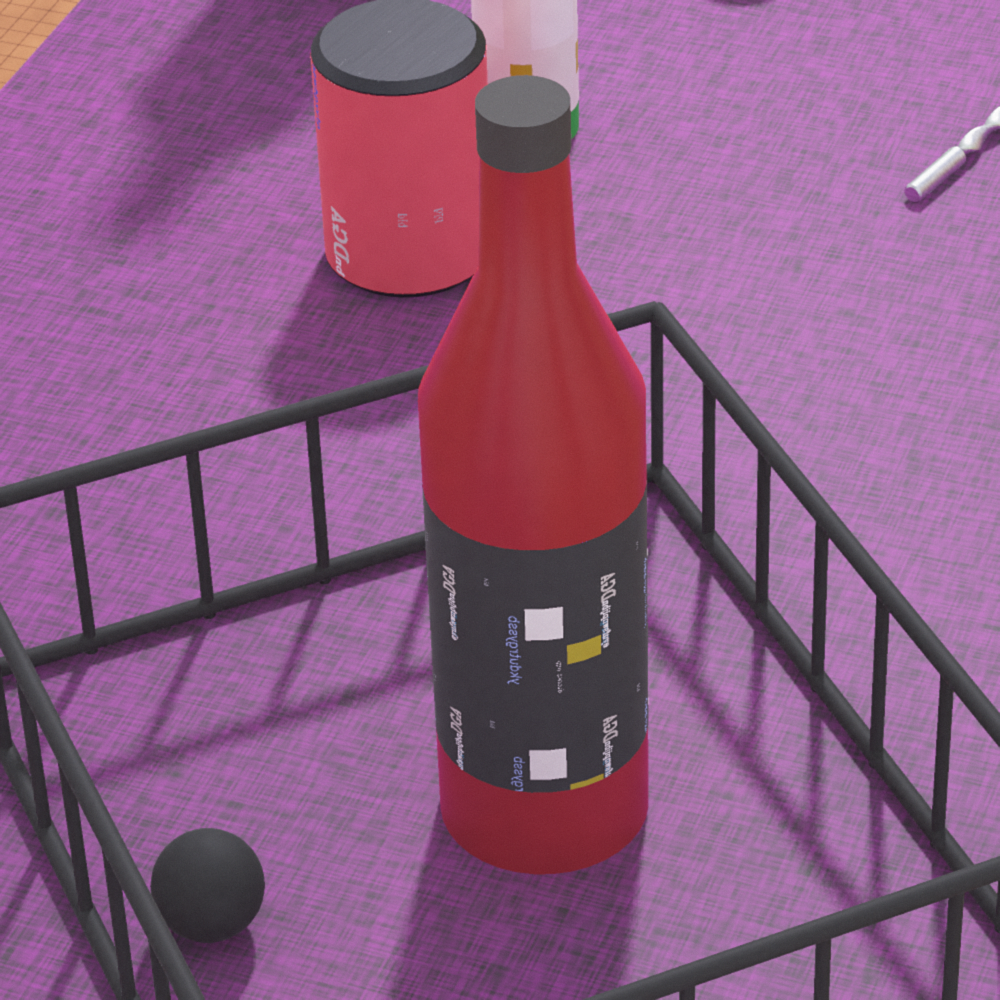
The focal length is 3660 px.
greater camera distance (the spot at pixel 656,198, the bottle located at 535,522): the spot at pixel 656,198
closer to viewer the can located at 399,145 vs the spot at pixel 567,795: the spot at pixel 567,795
range to the ball located at 208,885: 1.25 meters
